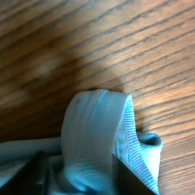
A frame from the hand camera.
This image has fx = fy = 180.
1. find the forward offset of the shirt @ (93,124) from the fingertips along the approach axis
0.8 centimeters
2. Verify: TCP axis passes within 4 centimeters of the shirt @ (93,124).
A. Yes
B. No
A.
